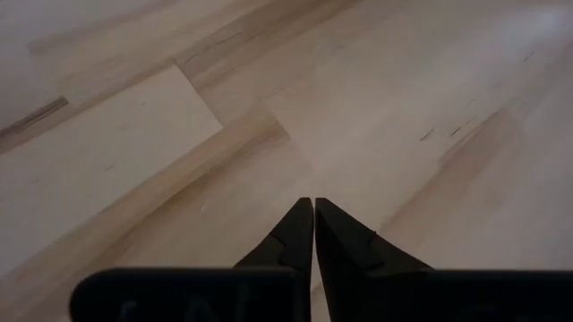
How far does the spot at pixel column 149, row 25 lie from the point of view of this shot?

approx. 5.8 inches

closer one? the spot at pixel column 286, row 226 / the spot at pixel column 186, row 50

the spot at pixel column 286, row 226

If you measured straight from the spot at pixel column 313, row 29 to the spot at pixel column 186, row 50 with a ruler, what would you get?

approx. 2.9 inches

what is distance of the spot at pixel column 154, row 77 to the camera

approx. 5.7 inches

